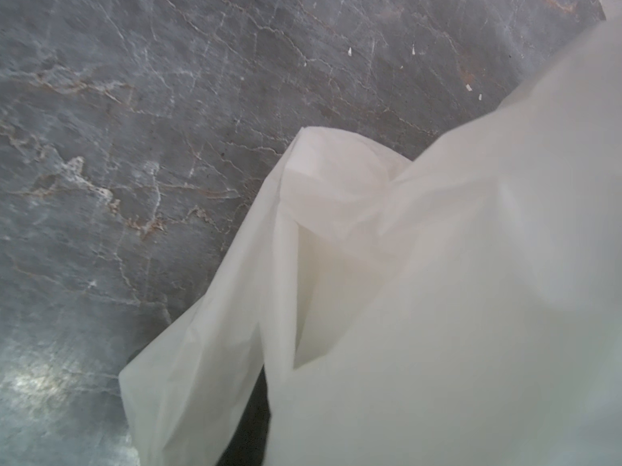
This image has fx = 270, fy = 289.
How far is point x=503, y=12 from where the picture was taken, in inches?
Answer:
About 9.1 in
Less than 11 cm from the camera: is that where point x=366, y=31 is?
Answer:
No
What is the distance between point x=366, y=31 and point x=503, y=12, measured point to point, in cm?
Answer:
About 15.9 cm
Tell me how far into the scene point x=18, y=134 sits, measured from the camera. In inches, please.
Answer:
About 3.3 in
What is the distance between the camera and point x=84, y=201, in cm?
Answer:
About 9.4 cm
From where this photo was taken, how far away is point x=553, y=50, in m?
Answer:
About 0.272 m
